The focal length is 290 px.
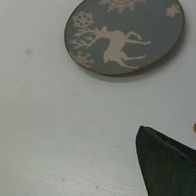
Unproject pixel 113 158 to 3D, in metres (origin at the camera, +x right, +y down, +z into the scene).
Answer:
(0.022, 0.088, 0.434)

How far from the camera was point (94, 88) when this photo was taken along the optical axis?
495mm

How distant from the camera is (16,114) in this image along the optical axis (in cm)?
50.0

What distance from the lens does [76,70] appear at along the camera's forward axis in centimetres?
51.9

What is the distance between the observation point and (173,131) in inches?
17.12

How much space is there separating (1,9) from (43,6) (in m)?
0.112

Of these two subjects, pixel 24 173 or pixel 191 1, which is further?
pixel 191 1

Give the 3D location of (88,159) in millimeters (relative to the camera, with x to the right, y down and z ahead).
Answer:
(-15, 93, 439)

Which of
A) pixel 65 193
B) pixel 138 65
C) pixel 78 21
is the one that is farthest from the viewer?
pixel 78 21

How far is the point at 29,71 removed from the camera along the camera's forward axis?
1.781ft

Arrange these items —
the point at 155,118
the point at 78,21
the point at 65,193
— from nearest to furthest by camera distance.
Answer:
the point at 65,193 → the point at 155,118 → the point at 78,21

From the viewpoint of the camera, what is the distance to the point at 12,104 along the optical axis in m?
0.512

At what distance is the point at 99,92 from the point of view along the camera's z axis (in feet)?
1.608

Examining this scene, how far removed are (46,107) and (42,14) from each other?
9.15 inches

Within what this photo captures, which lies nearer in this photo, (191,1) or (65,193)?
(65,193)

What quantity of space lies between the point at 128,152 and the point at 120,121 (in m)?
0.050

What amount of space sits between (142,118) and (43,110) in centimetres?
16.6

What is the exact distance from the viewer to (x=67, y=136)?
1.522 feet

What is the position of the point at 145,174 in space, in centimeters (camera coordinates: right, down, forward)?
(2.1, 3.6, 13.9)

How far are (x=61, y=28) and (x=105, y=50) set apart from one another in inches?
4.76

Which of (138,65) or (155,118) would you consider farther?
(138,65)

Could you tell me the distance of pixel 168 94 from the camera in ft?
1.520

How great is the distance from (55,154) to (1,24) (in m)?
0.344
